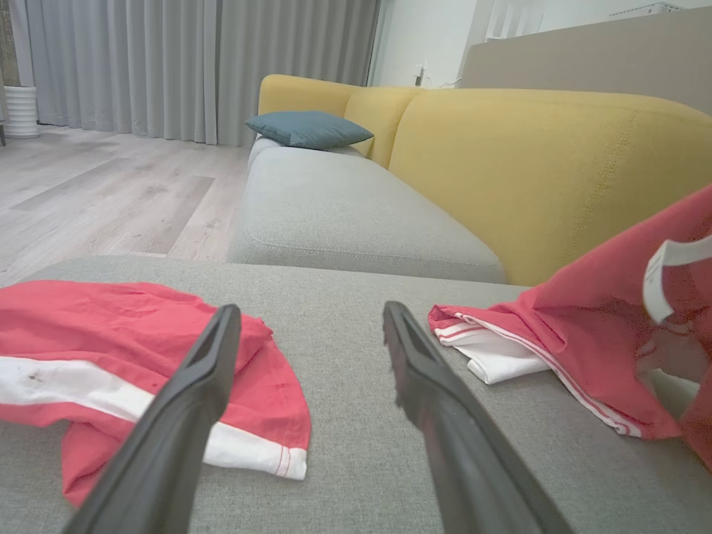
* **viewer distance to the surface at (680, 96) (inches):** 33.6
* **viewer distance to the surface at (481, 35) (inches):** 68.1
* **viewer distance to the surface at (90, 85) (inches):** 118.8
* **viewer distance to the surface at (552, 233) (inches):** 29.1
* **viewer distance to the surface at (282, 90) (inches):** 104.8
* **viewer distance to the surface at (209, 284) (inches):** 15.7
